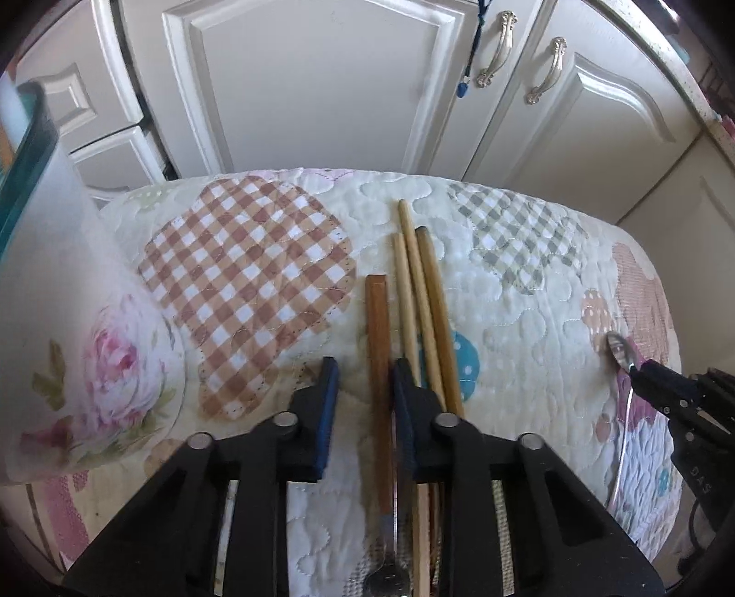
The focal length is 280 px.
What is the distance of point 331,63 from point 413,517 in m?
0.37

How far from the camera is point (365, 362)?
5.12 inches

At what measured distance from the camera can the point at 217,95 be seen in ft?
0.77

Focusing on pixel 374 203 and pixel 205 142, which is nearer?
pixel 374 203

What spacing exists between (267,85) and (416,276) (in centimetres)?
28.0

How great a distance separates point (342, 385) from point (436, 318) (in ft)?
0.18

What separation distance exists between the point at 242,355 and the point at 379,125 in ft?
1.02

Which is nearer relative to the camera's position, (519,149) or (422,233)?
(422,233)

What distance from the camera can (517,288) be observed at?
0.16 meters

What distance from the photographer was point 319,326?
135mm

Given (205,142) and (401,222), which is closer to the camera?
(401,222)

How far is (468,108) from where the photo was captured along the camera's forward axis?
27.3cm

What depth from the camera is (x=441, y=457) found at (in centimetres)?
6.8

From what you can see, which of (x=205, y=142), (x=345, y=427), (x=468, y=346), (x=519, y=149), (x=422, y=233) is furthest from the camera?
(x=519, y=149)

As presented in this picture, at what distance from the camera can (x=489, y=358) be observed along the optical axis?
13.8 centimetres

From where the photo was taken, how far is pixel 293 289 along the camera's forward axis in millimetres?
141

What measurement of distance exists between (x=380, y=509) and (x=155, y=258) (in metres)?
0.18

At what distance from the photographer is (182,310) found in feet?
0.42

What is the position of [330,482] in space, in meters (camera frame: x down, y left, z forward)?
(0.081, 0.015, 0.107)

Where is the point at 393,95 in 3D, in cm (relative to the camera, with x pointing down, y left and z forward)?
(-23.5, -3.4, 26.2)

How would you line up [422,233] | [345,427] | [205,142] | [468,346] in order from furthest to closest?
[205,142], [422,233], [468,346], [345,427]

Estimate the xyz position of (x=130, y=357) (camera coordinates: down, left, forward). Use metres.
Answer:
(0.018, 0.076, 0.068)

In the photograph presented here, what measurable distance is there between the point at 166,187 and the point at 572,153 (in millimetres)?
516
